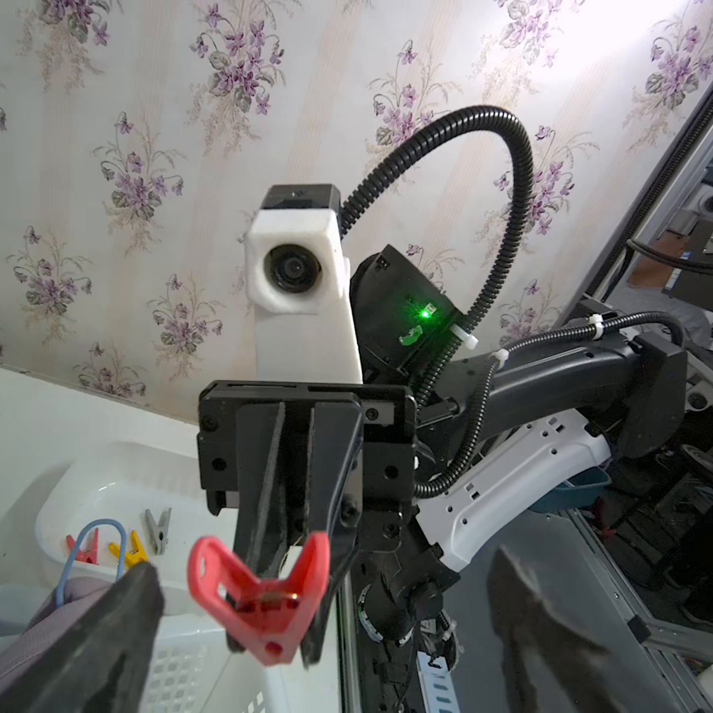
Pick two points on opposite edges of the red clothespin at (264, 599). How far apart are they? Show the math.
Physical size ≈ 2.9 cm
Endpoints: (197, 603), (322, 597)
Apparent size = sqrt((322 - 197)^2 + (603 - 597)^2) = 125 px
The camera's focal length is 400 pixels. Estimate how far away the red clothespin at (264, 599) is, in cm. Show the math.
Distance from the camera = focal length * physical size / apparent size = 400 * 2.9 / 125 = 9.3 cm
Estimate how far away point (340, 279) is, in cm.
15.8
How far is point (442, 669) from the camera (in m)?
0.466
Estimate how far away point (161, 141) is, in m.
0.558
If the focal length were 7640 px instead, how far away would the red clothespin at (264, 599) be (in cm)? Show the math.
Distance from the camera = focal length * physical size / apparent size = 7640 * 2.9 / 125 = 177.2 cm
